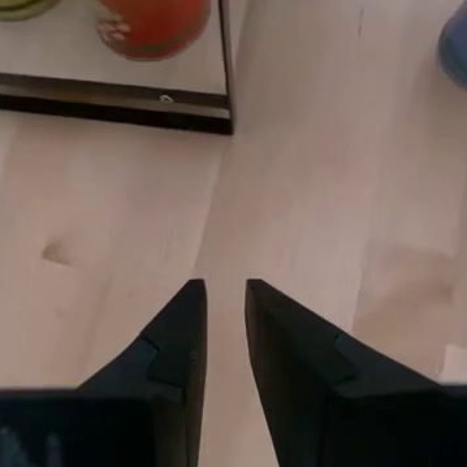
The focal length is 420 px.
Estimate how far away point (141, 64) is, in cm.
23.1
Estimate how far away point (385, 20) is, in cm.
26.8
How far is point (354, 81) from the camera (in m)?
0.261
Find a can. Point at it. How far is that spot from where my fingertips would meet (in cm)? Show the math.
Where the fingertips would meet: at (230, 303), depth ≈ 10.9 cm
Can: at (150, 29), depth ≈ 21.0 cm
Ahead = object depth - fingertip depth = 21.0 - 10.9 = 10.1 cm
Right of the fingertips ≈ -3.0 cm
Down from the fingertips ≈ -12.0 cm
Total distance = √(ahead² + right² + down²) = √(10.1² + (-3.0)² + (-12.0)²) = 16.0 cm
